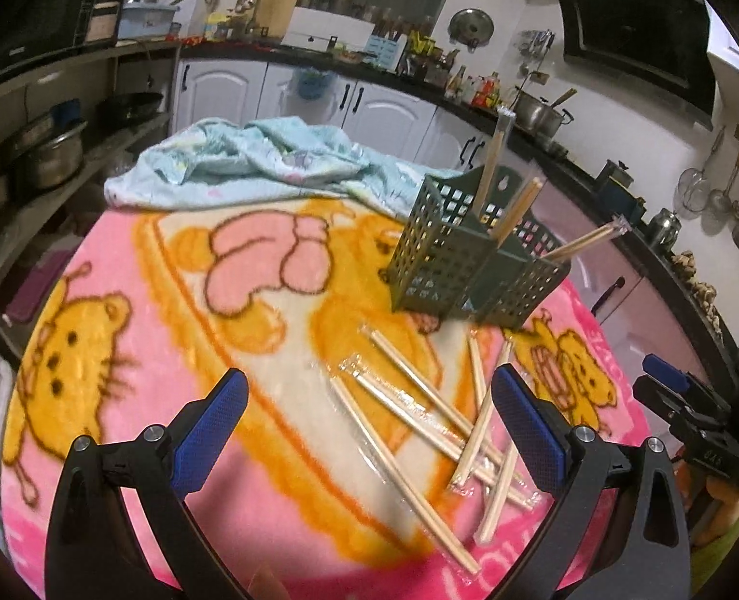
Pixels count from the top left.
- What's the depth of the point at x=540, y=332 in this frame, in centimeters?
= 36.7
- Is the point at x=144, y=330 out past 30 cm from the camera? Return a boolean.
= false
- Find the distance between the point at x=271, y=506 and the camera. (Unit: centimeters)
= 14.6
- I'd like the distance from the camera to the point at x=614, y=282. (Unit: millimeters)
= 485
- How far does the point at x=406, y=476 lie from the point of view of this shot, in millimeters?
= 185
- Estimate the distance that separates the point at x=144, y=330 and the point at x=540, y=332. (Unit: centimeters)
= 45.9
